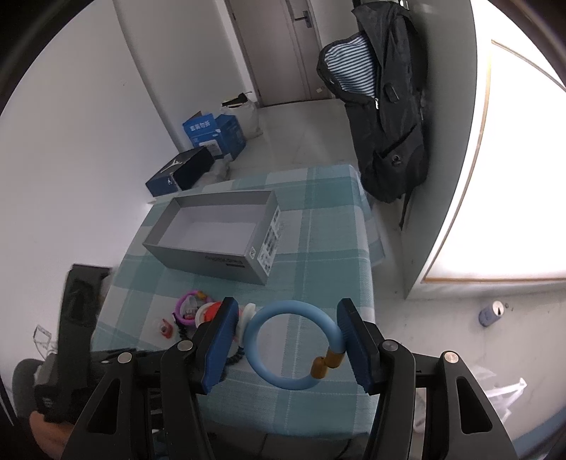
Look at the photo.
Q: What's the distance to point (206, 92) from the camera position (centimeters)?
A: approximately 138.7 centimeters
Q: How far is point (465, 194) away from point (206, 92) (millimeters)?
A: approximately 1895 millimeters
